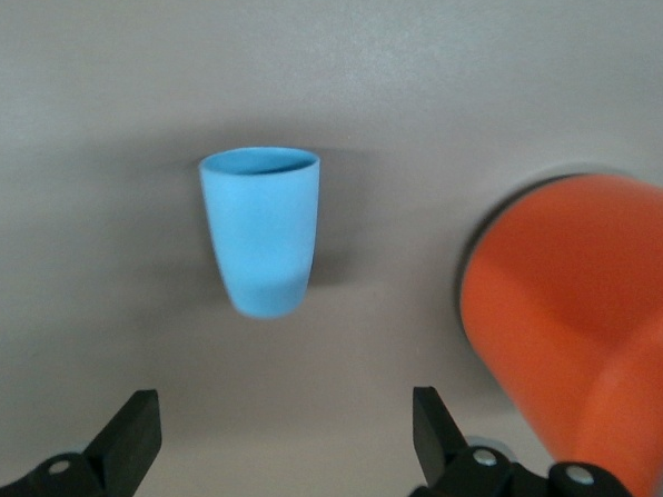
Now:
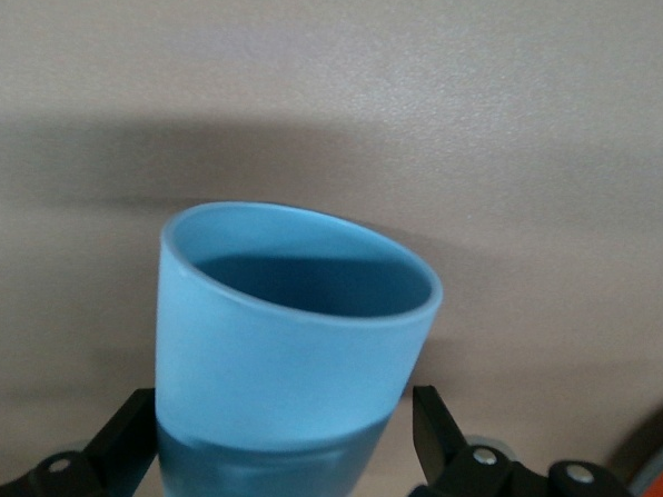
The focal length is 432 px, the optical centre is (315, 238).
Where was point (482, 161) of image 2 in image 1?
[350, 107]
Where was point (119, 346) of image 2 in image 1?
[198, 231]
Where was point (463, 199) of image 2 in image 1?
[345, 127]
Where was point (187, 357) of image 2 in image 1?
[229, 209]
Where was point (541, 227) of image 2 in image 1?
[388, 133]
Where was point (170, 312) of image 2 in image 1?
[219, 193]
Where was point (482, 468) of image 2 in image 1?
on the gripper
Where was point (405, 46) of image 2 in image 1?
[300, 60]
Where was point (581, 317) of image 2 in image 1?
[422, 175]
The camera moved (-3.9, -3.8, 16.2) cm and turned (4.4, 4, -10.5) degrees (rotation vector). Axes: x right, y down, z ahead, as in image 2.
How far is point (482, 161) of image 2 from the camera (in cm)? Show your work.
Match in image 1: (350, 107)
Lens distortion: small
With the camera's turn undone = (350, 107) rotated by (-4.4, -4, 10.5) degrees = (339, 148)
Disparity in x = 339 - 482 = -143 px
Pixels from centre = 339 - 315 = 24 px
Depth = (focal length * move right - pixels from centre * move ahead) / disparity = (432 * (-3.9) - 24 * 16.2) / (-143) = (-1684.8 - 388.8) / (-143) = -2073.6 / (-143) = 14.5 cm
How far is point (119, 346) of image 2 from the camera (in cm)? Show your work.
Match in image 1: (198, 231)
Lens distortion: small
With the camera's turn undone = (198, 231) rotated by (-4.4, -4, 10.5) degrees = (165, 240)
Disparity in y = 240 - 346 = -106 px
Pixels from centre = 240 - 238 = 2 px
Depth = (focal length * move down - pixels from centre * move ahead) / disparity = (432 * (-3.8) - 2 * 16.2) / (-106) = (-1641.6 - 32.4) / (-106) = -1674 / (-106) = 15.8 cm
